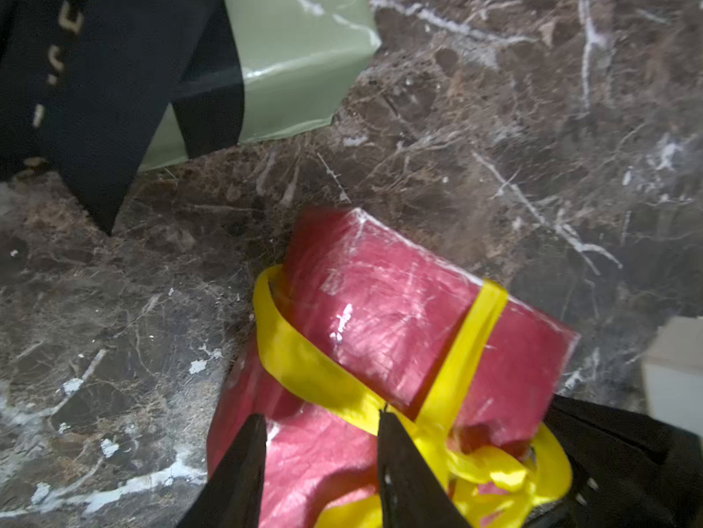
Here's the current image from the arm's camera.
[request] Figure out the distance from the fingertips to the dark red paper-wrapped box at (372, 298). Use a full sentence.
[reply] Measured at the fingertips, my distance to the dark red paper-wrapped box is 1.8 inches.
[request] TCP to the yellow ribbon, side/vertical/depth components? Use a full sentence.
[reply] The fingertips will meet the yellow ribbon after a gripper-frame move of 3.7 inches to the right, 2.0 inches down and 0.5 inches forward.
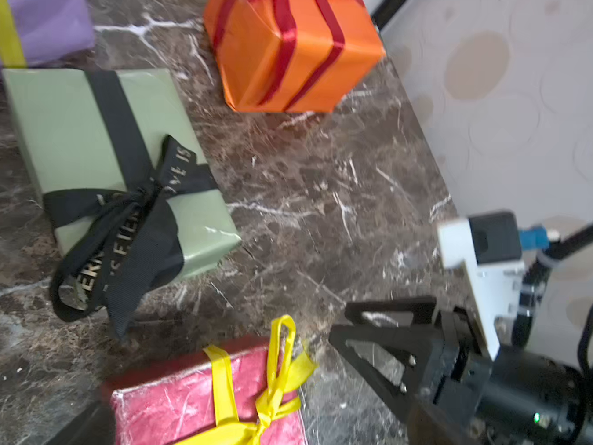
[request] Figure out the distance from the fingertips to the yellow ribbon bow at (229, 442). Use a full sentence.
[reply] Measured at the fingertips, my distance to the yellow ribbon bow at (229, 442) is 5.1 inches.
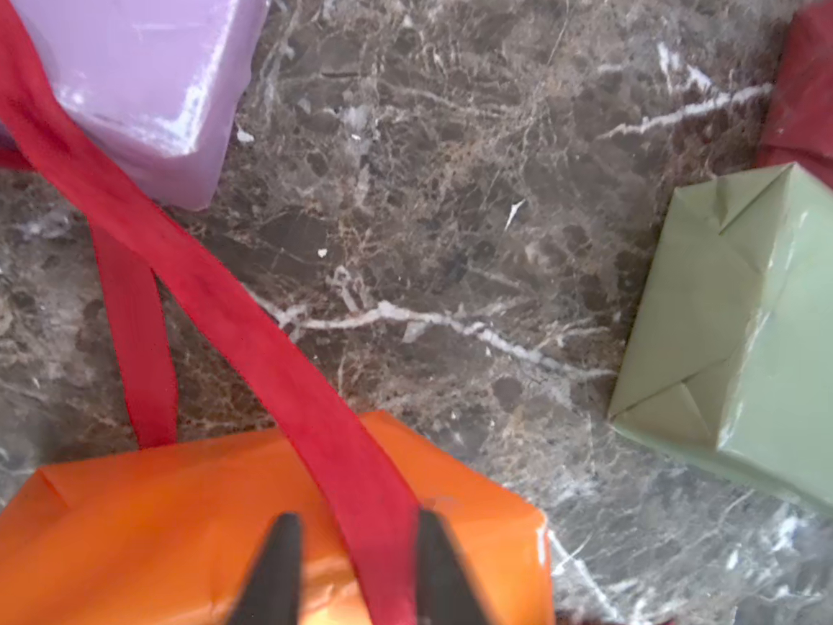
[request] Figure out the distance from the fingertips to the olive green box at (804, 371). Use a full sentence.
[reply] Measured at the fingertips, my distance to the olive green box at (804, 371) is 9.2 inches.
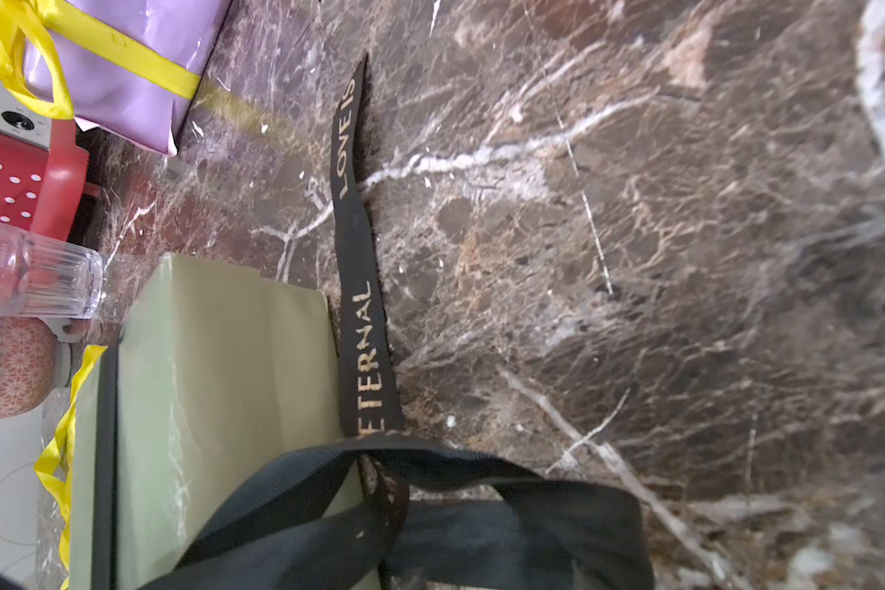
[request] Figure out the distance from the fingertips to the yellow ribbon at (25, 11). Use a full sentence.
[reply] Measured at the fingertips, my distance to the yellow ribbon at (25, 11) is 15.6 inches.
